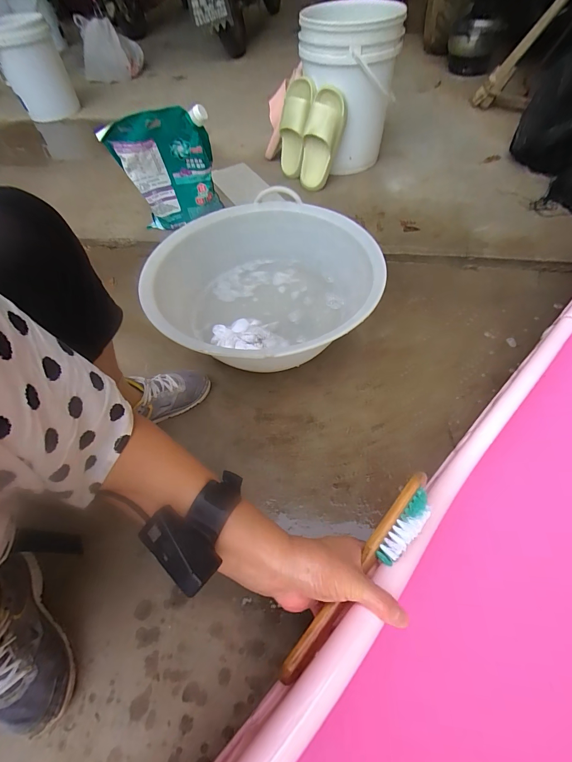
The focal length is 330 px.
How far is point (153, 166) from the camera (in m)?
0.90
